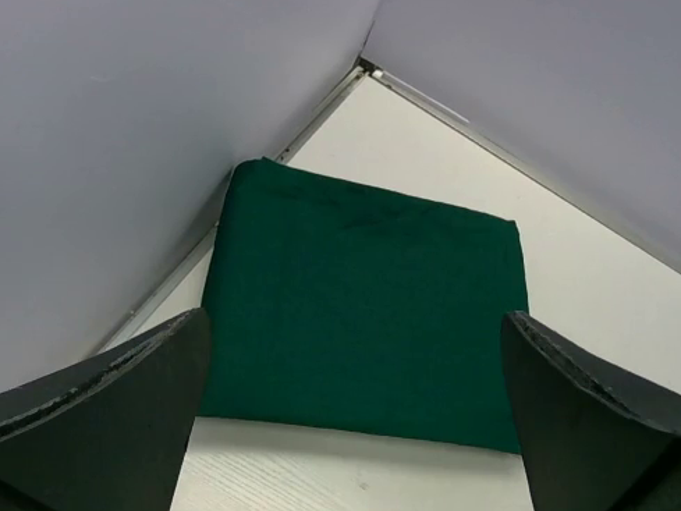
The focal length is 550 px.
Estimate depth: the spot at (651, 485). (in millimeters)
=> 66 millimeters
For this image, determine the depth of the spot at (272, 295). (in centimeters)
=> 56.9 centimeters
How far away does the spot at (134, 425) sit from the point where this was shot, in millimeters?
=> 105 millimeters
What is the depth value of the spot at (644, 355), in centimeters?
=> 74.5 centimeters
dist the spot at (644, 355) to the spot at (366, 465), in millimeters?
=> 445 millimeters
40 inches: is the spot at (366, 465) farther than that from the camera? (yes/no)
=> No
